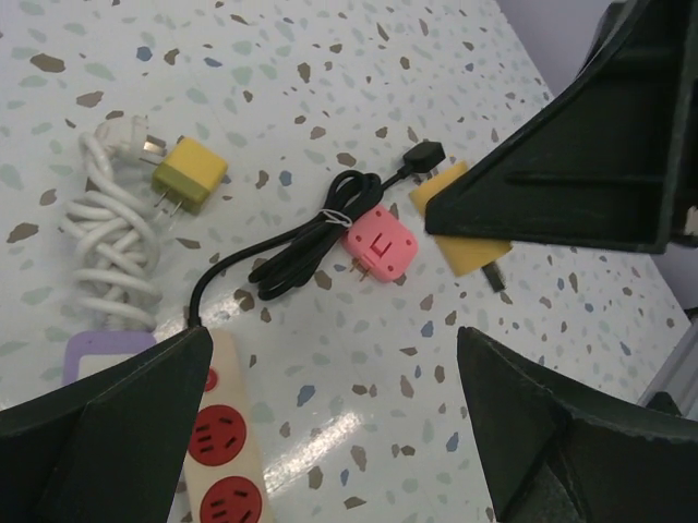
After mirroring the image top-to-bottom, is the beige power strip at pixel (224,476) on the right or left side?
Left

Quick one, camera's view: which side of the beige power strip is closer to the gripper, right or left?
Right

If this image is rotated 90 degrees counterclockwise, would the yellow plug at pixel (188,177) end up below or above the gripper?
Below

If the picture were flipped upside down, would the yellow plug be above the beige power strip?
No

